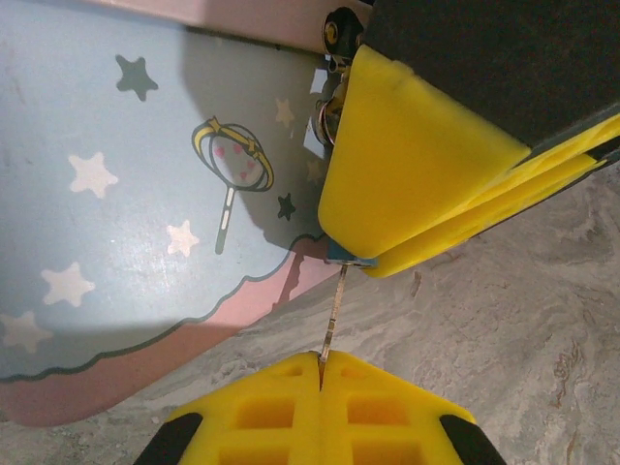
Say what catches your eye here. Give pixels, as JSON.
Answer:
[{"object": "metal hasp", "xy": [330, 107]}, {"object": "padlock", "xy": [346, 260]}, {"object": "thin metal key", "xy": [332, 315]}]

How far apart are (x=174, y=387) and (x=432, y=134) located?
151 mm

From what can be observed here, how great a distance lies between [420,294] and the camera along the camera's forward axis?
0.842ft

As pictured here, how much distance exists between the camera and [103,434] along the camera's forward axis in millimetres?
141

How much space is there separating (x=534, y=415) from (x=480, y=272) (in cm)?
10.6

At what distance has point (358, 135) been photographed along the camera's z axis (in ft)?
0.236

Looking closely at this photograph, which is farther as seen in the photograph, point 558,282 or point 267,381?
point 558,282

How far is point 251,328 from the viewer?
193 millimetres

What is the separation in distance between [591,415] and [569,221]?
244 millimetres

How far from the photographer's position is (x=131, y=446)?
0.143m

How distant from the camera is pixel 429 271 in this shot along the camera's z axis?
0.274 m

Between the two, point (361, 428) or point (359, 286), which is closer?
point (361, 428)

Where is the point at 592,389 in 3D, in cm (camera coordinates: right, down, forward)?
(19.5, 11.0, 26.5)

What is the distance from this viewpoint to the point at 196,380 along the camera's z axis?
0.166 m

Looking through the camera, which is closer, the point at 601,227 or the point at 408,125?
the point at 408,125

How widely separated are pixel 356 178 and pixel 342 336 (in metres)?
0.150

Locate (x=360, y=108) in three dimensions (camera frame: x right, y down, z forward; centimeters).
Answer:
(0.8, -2.3, 6.9)

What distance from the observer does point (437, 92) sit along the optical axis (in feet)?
0.201
